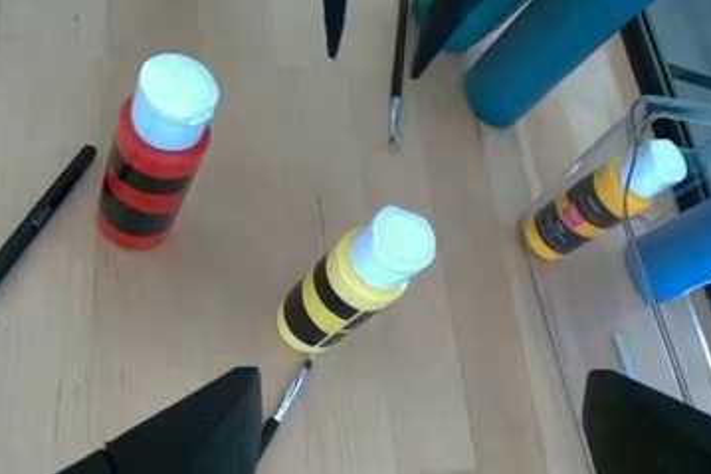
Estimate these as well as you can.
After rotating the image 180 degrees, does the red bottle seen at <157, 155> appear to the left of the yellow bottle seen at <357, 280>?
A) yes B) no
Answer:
B
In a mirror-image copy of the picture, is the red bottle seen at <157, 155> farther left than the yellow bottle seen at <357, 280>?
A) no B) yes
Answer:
A
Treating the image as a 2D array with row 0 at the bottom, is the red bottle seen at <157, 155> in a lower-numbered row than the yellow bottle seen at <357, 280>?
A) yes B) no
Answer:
B
